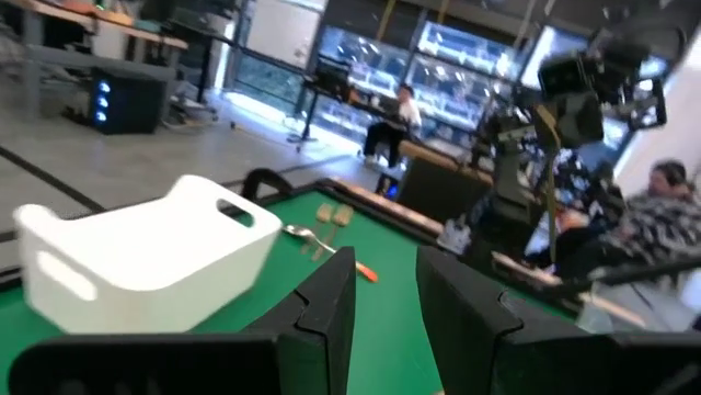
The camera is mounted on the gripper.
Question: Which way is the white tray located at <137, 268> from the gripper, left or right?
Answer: From the hand's current position, the white tray located at <137, 268> is to the left.

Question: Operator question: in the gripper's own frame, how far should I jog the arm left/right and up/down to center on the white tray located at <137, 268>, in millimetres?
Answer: The in-plane displacement from the gripper axis to the white tray located at <137, 268> amounts to 233 mm to the left and 132 mm down.

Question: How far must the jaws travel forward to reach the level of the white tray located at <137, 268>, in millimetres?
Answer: The axial distance from the jaws to the white tray located at <137, 268> is 218 mm.

